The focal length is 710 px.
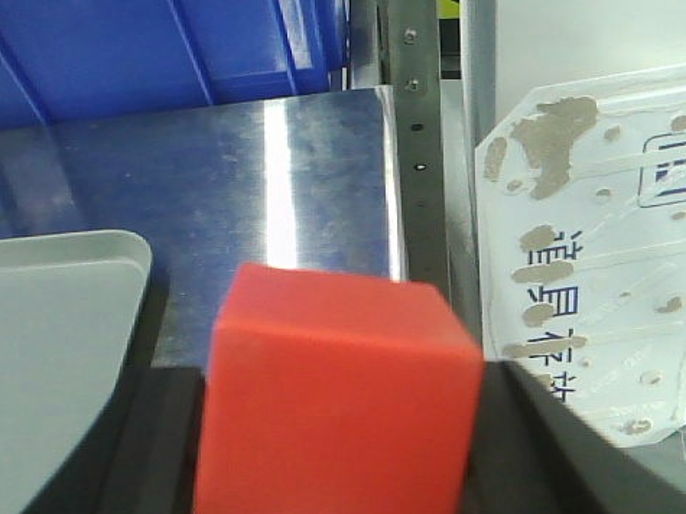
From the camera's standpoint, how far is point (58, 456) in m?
0.33

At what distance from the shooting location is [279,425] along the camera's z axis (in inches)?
3.78

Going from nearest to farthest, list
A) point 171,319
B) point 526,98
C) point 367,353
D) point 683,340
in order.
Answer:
point 367,353, point 171,319, point 526,98, point 683,340

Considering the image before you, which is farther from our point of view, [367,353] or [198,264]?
[198,264]

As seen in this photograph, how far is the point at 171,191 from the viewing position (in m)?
0.47

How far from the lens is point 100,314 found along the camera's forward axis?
38.8 centimetres

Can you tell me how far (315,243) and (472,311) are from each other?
69.1 centimetres

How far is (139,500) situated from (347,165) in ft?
1.26

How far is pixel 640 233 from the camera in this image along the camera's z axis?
887 millimetres

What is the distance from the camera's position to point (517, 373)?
0.381ft

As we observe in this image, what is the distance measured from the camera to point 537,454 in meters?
0.10

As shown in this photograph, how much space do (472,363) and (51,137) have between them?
51.3 cm

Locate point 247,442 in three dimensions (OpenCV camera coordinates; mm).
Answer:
(-13, 25, 96)

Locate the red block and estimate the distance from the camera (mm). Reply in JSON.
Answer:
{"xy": [343, 430], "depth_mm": 97}

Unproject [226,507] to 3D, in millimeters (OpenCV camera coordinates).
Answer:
(-16, 34, 98)

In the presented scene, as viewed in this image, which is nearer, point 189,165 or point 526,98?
point 189,165

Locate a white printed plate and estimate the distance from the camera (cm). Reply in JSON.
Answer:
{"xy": [608, 227], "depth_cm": 87.9}

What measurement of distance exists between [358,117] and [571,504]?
421 millimetres

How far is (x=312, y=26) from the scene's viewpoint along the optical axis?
50.6 centimetres
